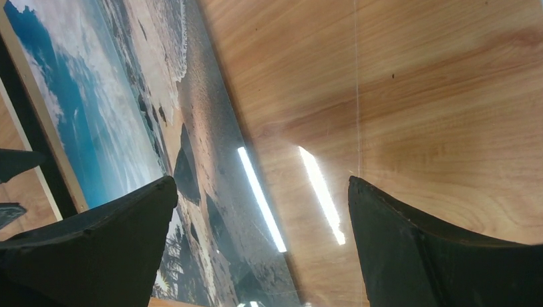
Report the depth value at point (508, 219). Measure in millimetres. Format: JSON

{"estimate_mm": 135}

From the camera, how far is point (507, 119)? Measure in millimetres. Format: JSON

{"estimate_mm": 125}

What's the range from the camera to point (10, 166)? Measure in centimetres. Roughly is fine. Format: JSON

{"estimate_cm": 33}

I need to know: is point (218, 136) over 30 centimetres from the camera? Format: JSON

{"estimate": false}

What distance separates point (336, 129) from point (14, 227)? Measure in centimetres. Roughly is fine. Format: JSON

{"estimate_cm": 75}

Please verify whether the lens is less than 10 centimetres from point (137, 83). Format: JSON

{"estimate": false}

